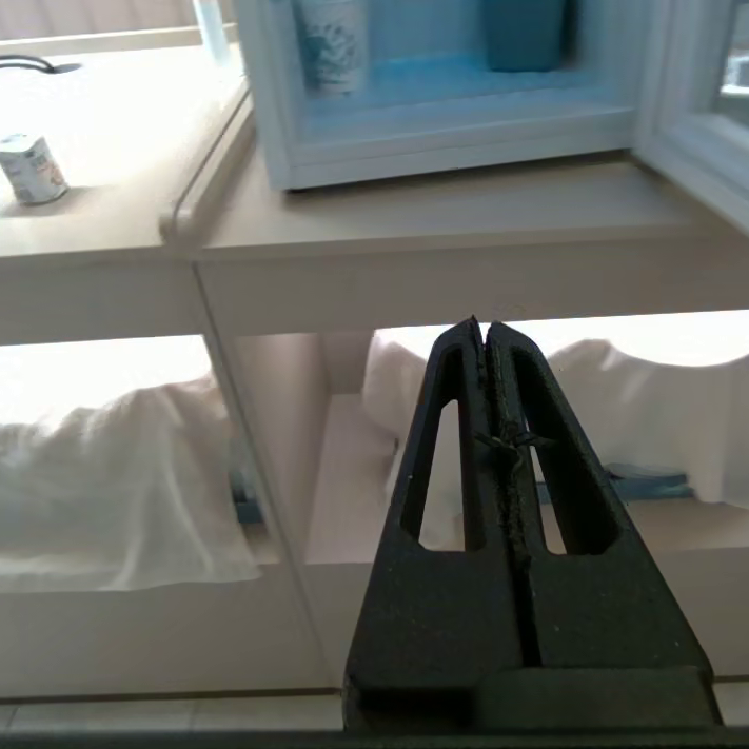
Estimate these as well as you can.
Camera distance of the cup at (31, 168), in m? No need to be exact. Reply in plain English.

The depth of the cup at (31, 168) is 0.66 meters.

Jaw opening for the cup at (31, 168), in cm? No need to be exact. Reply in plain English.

Measured across, the cup at (31, 168) comes to 5 centimeters.

